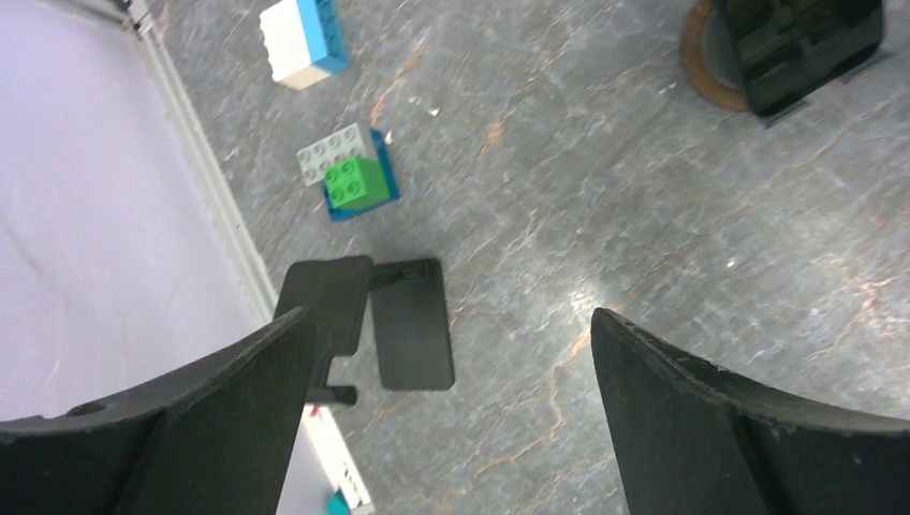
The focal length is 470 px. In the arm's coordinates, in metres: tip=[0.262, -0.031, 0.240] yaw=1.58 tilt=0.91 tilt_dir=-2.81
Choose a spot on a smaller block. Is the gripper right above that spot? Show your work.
Smaller block: pixel (355, 179)
Where the gripper would land: (569, 272)
Offset right in the image: about -0.152 m
Offset up in the image: about 0.072 m
Image right, in the arm's axes = (cos(yaw), sin(yaw)) = (cos(1.58), sin(1.58)) = (-0.009, 1.000)
Image up, in the arm's axes = (-sin(yaw), cos(yaw)) = (-1.000, -0.009)
Move = offset right * image right + offset up * image up = -0.152 * (-0.009, 1.000) + 0.072 * (-1.000, -0.009) = (-0.071, -0.153) m
Target = tip + move = (0.262, -0.031) + (-0.071, -0.153) = (0.191, -0.184) m
Length of the move = sqrt((-0.071)^2 + (-0.153)^2) = 0.169 m
Lined up (within 0.02 m)? 0.169 >= 0.02, so no
